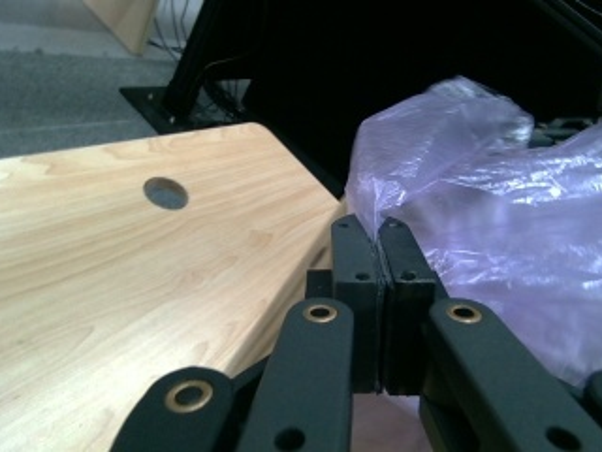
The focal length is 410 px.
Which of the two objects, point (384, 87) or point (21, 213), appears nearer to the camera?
point (21, 213)

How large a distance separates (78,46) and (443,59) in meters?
1.440

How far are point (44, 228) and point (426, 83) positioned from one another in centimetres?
110.8

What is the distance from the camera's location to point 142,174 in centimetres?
46.7

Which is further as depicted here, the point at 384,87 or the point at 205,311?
the point at 384,87

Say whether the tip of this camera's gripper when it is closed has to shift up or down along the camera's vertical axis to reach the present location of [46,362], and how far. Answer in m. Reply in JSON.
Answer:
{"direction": "down", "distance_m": 0.088}

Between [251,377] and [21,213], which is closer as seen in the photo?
[251,377]

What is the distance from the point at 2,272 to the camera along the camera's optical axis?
0.326 m

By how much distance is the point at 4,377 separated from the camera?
28.2 centimetres

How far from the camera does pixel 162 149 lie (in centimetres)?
51.2

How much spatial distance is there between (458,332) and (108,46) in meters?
2.101

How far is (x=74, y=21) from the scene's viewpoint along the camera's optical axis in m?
1.815

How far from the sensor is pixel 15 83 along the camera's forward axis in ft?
4.579

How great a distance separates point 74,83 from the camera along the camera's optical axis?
154.3 centimetres

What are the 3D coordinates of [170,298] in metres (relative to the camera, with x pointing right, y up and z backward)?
(-0.118, -0.066, -0.381)

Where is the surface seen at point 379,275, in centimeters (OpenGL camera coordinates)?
(1.6, -1.0, -8.2)

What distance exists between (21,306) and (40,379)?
6.0 cm

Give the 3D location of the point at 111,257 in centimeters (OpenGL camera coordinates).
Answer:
(-16.9, -2.8, -38.0)

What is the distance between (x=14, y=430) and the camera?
0.266 metres

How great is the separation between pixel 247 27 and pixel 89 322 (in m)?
1.442

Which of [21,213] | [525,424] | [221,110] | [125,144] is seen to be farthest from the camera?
[221,110]

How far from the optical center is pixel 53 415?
28.0 centimetres

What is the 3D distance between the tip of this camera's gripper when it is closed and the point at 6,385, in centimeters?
28.5

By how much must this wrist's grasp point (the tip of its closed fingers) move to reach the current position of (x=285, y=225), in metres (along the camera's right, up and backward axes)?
(-0.037, 0.009, -0.419)

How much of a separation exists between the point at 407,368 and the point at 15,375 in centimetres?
30.3

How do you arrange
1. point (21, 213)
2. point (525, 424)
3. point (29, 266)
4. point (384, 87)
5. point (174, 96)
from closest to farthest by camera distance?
point (525, 424) < point (29, 266) < point (21, 213) < point (384, 87) < point (174, 96)

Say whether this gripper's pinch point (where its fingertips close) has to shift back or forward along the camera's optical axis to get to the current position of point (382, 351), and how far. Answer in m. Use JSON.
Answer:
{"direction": "back", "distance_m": 0.031}
